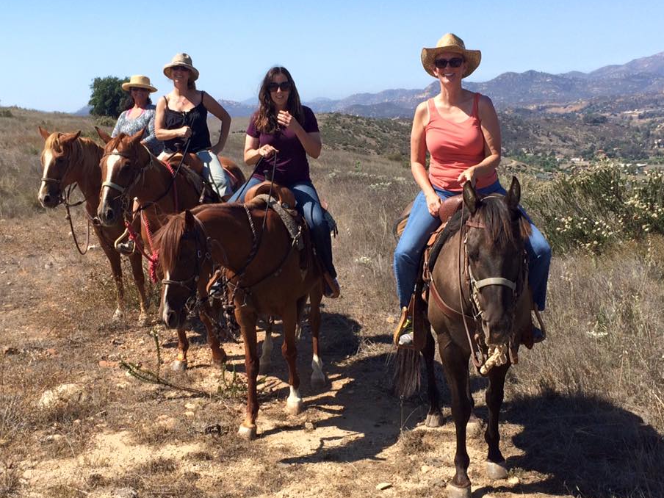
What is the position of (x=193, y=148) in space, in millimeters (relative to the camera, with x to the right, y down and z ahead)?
(-1744, -1273, 7120)

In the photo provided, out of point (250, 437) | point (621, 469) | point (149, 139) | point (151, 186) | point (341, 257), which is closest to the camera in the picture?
point (621, 469)

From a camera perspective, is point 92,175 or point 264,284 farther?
point 92,175

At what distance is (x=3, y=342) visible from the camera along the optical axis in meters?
6.82

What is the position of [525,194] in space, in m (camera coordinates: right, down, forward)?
(3.78, -1.07, 11.07)

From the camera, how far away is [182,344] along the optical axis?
21.0 ft

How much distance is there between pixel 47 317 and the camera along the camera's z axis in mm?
7609

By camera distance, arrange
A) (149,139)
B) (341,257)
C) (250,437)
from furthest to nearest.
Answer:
(341,257) > (149,139) > (250,437)

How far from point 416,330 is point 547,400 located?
1.50 m

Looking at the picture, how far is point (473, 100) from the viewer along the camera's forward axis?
4385 mm

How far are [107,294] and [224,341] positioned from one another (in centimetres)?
200

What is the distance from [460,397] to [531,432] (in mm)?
1128

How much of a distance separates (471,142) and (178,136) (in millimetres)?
3609

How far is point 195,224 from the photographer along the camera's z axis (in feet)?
13.5

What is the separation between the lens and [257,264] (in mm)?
4755

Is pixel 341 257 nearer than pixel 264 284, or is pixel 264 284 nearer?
pixel 264 284

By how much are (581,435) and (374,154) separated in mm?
43924

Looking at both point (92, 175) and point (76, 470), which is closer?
point (76, 470)

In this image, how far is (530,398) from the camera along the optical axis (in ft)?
16.9

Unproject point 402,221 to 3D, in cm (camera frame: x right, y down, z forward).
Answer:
(65, -26, 526)

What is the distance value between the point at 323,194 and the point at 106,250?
7.25 m

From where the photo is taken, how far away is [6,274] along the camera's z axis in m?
9.56

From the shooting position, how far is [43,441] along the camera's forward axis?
186 inches
